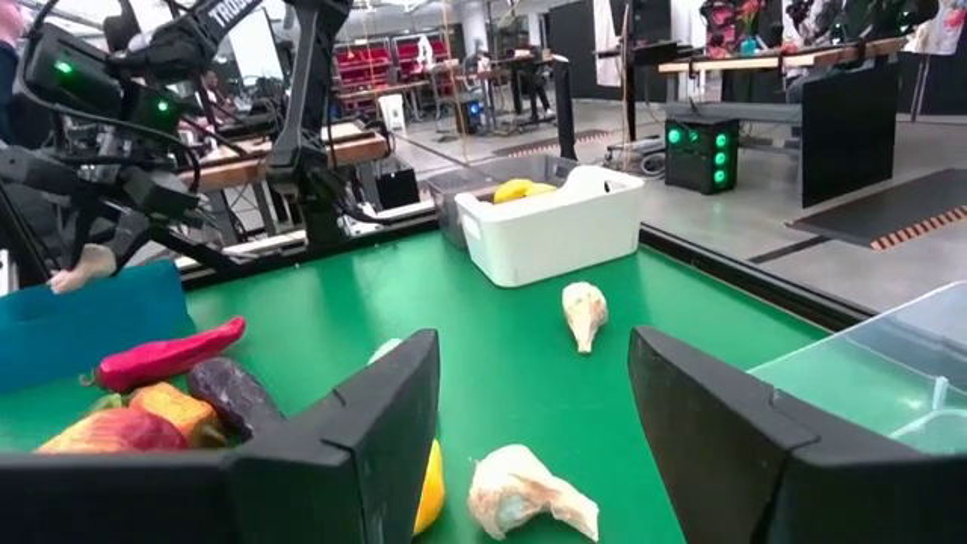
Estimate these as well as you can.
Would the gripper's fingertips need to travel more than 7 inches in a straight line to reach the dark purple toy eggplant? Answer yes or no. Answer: Yes.
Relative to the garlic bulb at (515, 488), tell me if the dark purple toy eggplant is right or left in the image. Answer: Left.
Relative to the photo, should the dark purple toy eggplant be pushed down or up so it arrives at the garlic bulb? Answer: Down.
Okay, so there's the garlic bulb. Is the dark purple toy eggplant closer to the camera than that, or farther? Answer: Farther.
